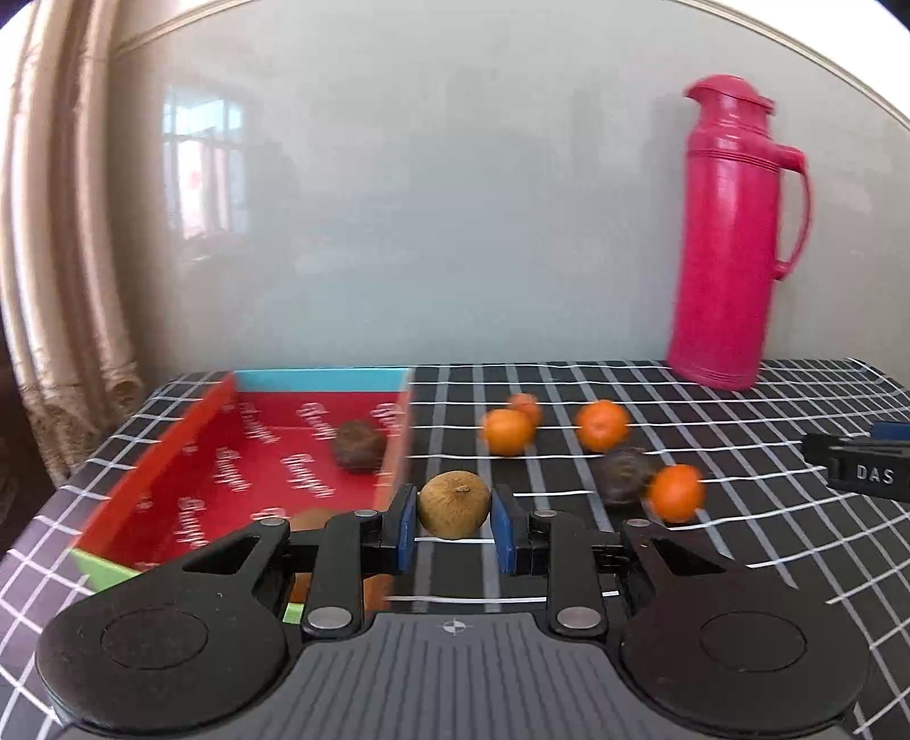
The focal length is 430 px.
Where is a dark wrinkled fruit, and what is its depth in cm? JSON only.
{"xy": [358, 445], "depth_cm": 31.1}
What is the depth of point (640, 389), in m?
0.451
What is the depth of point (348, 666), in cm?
4.9
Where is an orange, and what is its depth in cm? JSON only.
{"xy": [602, 422], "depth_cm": 32.5}
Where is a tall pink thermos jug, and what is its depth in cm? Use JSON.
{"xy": [731, 266], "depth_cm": 39.6}
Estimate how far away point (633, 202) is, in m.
0.469
